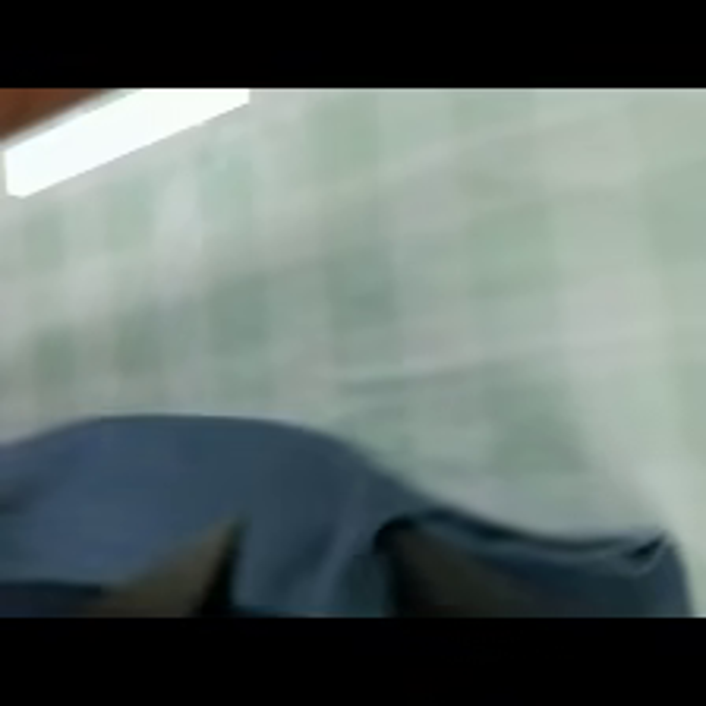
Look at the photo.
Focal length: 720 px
Estimate the distance from the camera to the spot at pixel column 190, row 401. 44.3 cm
In the actual world, the spot at pixel column 641, row 449 is how far from the spot at pixel column 190, row 401? 25.2 cm
Relative to the spot at pixel column 568, row 389, how far back does the spot at pixel column 99, row 165 sit? 16.1 cm
Is the spot at pixel column 323, row 244 located more distant from the camera compared to the spot at pixel column 641, row 449? yes
